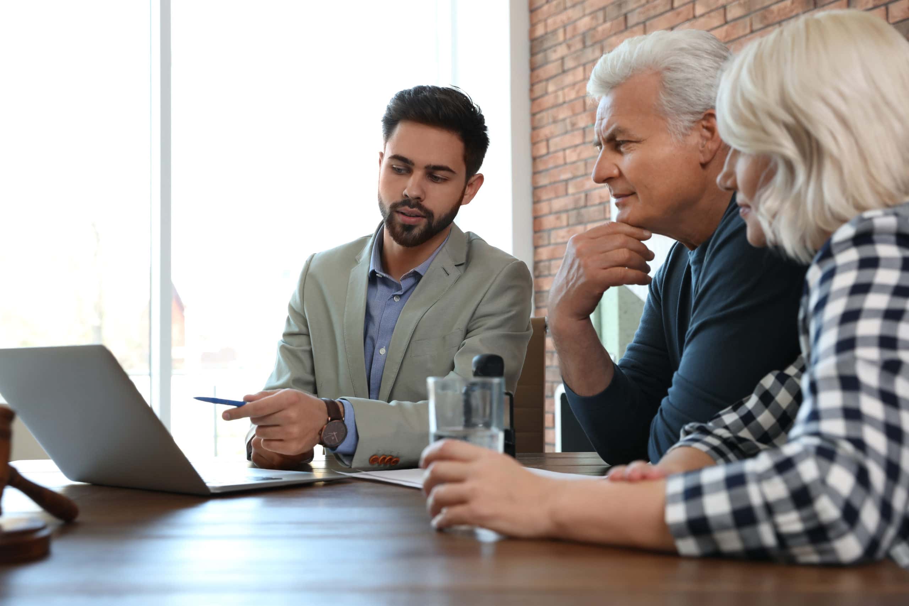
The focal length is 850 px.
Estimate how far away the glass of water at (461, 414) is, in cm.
92.1
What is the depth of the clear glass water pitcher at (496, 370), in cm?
113.0
